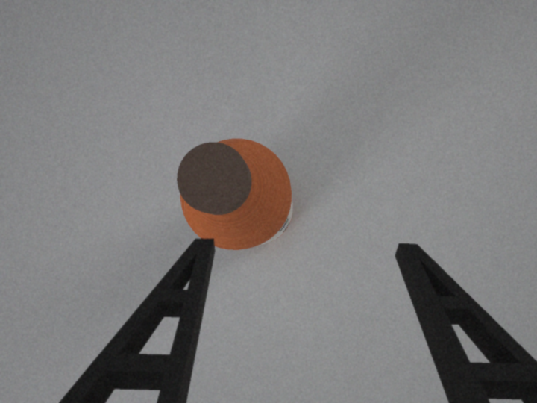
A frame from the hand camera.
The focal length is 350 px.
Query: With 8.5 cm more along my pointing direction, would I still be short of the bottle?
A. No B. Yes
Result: A
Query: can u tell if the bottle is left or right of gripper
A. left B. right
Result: A
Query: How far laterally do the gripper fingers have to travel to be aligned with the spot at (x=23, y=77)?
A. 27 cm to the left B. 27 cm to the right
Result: A
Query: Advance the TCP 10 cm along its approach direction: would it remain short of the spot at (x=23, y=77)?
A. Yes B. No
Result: A
